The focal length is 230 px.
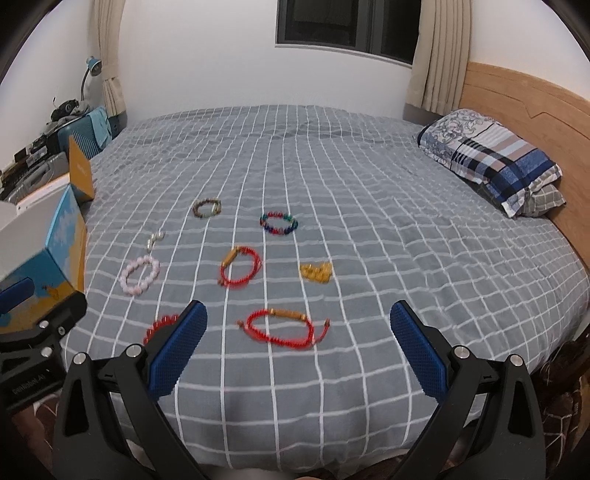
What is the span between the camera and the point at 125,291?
9.93 inches

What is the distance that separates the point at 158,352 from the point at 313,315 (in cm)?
21.4

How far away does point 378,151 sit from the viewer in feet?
2.646

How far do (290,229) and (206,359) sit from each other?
0.801 ft

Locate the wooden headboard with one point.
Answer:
(535,107)

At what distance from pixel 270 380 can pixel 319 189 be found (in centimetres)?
41.0

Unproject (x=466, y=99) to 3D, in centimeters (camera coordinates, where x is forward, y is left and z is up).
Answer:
(87.2, -96.7, 82.4)

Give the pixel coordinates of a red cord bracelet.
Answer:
[284, 328]

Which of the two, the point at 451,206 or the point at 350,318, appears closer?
the point at 350,318

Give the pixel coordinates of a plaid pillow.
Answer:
[494,163]

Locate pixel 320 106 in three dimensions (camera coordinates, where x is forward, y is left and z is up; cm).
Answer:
(110.0, -10.5, 74.3)

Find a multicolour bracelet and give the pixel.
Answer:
(278, 223)

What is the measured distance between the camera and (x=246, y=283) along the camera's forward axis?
292 mm

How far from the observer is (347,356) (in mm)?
221

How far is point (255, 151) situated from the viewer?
72.1 centimetres

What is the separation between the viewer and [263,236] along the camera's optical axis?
0.367m

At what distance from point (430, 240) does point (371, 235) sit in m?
0.119

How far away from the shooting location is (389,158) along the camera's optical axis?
30.06 inches

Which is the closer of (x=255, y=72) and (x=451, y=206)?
(x=451, y=206)

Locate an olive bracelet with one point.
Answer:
(207,208)

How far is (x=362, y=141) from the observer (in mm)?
880

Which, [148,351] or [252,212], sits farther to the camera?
[252,212]
